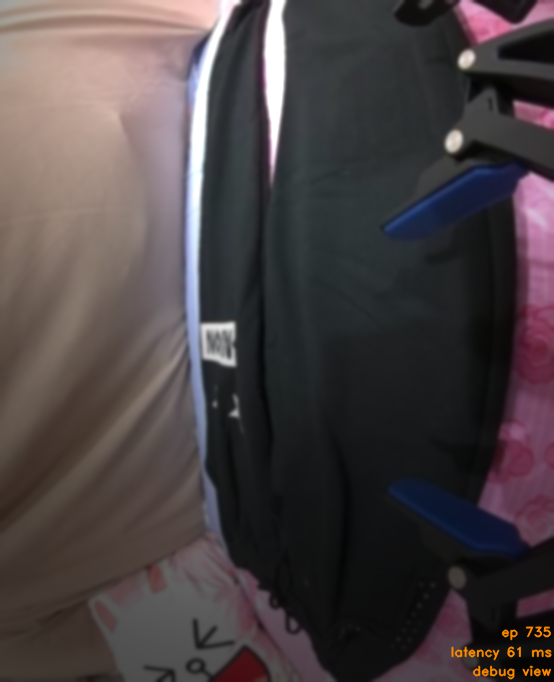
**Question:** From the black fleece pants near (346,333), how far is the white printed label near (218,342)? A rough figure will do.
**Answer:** 23 centimetres.

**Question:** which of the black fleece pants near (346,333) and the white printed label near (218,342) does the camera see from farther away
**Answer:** The white printed label.

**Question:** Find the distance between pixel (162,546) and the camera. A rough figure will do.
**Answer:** 53 centimetres.

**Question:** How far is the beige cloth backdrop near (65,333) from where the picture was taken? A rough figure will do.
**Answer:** 37 centimetres.

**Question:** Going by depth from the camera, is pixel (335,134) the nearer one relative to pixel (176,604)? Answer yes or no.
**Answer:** Yes.

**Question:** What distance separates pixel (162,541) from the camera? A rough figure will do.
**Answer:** 53 centimetres.

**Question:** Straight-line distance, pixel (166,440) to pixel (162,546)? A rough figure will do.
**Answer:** 24 centimetres.

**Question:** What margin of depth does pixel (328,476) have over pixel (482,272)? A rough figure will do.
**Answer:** 10 centimetres.

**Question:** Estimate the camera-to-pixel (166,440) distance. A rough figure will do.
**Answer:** 52 centimetres.

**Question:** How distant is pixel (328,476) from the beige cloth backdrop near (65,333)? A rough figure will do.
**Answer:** 36 centimetres.

